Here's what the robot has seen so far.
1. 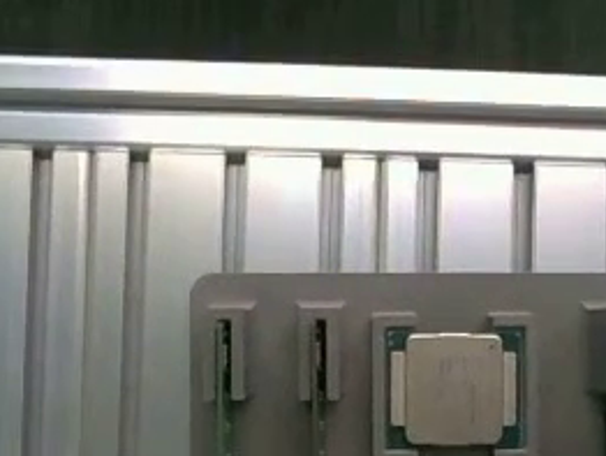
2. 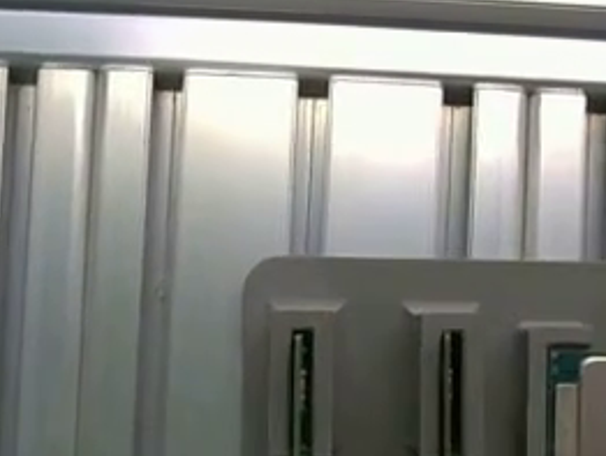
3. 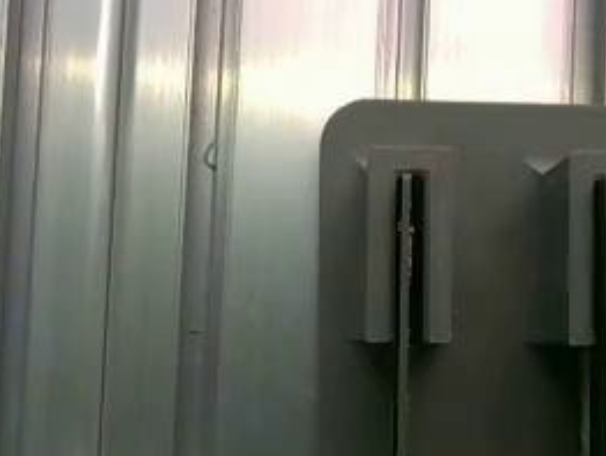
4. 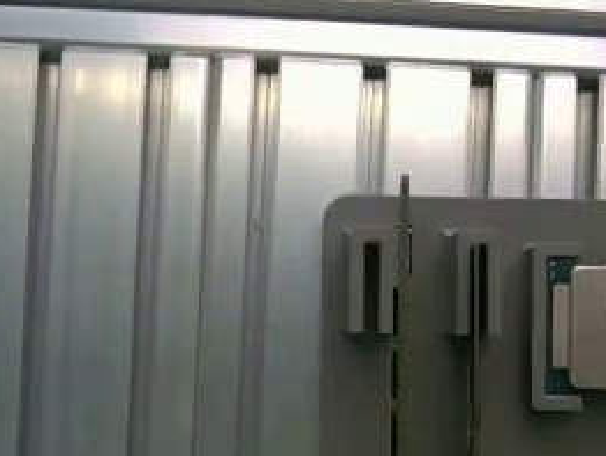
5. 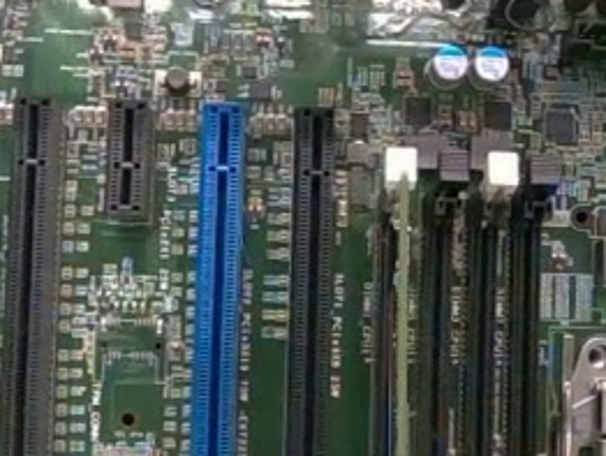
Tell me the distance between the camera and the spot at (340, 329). 21.0 cm.
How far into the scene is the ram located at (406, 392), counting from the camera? 20.5 cm.
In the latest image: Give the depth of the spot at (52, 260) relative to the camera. 21.0 cm.
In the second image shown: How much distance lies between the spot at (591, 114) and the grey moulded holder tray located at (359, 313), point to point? 8.8 cm.
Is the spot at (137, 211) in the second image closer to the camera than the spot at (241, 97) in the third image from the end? No.
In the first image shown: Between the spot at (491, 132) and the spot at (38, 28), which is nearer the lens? The spot at (491, 132).
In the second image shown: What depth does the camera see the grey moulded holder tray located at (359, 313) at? 24.0 cm.
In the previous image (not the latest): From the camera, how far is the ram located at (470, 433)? 31.1 cm.
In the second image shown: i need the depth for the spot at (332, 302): 24.1 cm.
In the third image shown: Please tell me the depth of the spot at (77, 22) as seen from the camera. 20.0 cm.
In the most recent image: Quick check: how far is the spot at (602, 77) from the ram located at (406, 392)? 9.0 cm.
